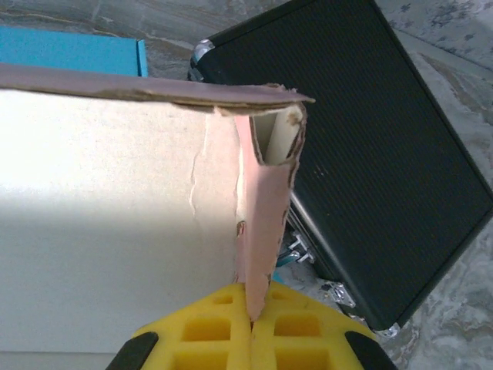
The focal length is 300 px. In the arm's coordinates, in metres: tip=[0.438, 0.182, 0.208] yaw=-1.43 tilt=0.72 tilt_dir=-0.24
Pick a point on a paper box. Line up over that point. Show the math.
Paper box: pixel (266, 223)
Spot straight below the gripper: (195, 273)
Error right in the image ≈ -0.007 m, ignoring height (the point only appears right of the landing spot because of the viewpoint)
Error up in the image ≈ 0.020 m
Image right, in the arm's axes = (cos(yaw), sin(yaw)) = (cos(-1.43), sin(-1.43)) = (0.140, -0.990)
Image up, in the arm's axes = (-sin(yaw), cos(yaw)) = (0.990, 0.140)
Move = error right × image right + error up × image up = -0.007 × (0.140, -0.990) + 0.020 × (0.990, 0.140) = (0.019, 0.010) m
Goal = tip + move = (0.438, 0.182) + (0.019, 0.010) = (0.457, 0.192) m
Distance to move = √(0.019² + 0.010²) = 0.021 m
Lined up already (within 0.02 m)? 0.021 ≥ 0.02, so no
